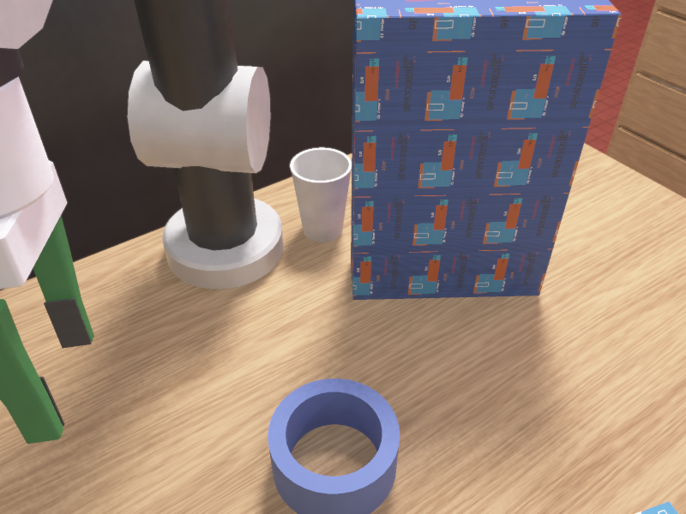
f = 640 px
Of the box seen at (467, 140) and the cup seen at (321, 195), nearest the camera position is the box.
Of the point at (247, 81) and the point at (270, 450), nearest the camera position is the point at (270, 450).
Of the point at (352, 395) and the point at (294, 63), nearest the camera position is the point at (352, 395).
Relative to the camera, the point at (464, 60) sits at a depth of 49.9 cm.
